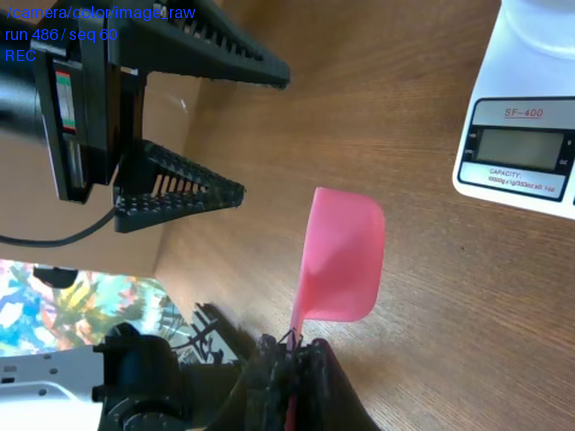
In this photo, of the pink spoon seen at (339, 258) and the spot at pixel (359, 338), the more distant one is the spot at pixel (359, 338).
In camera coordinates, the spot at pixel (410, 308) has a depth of 29 centimeters.
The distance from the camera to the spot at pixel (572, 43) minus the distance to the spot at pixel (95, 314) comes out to -216 centimeters.
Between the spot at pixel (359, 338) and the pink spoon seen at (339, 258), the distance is 24 centimeters.
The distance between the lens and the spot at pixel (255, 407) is 6 centimeters.
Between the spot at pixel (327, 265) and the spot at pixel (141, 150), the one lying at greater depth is the spot at pixel (141, 150).
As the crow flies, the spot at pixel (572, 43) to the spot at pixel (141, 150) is 25 centimeters.
